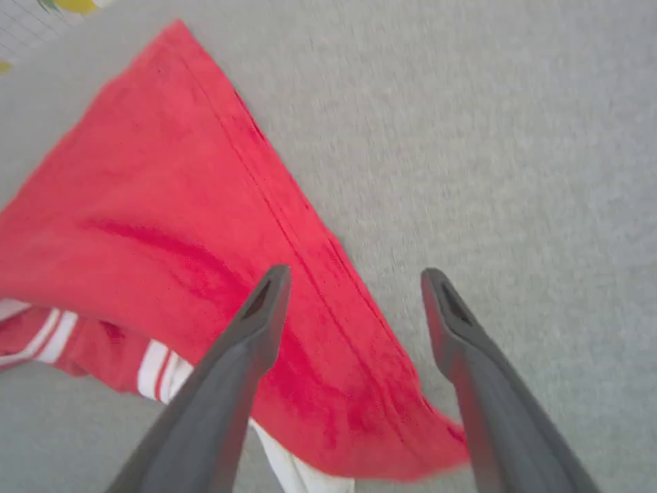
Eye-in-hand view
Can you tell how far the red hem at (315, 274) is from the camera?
~6.4 in.
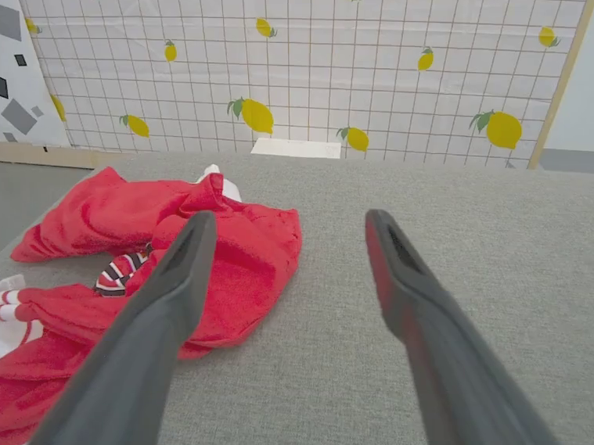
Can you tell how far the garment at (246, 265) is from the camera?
~9.7 in.
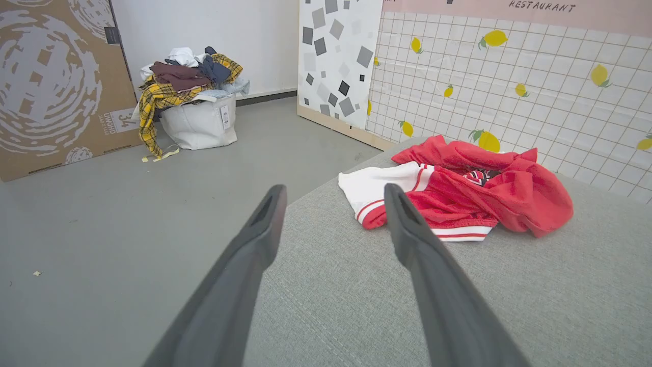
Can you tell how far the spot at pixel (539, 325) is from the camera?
~8.0 in.
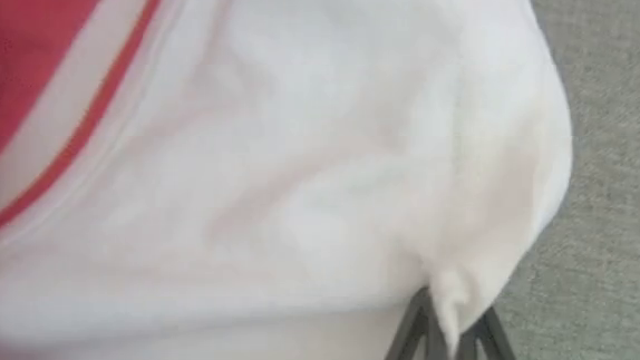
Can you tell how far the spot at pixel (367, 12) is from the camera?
~4.6 in.
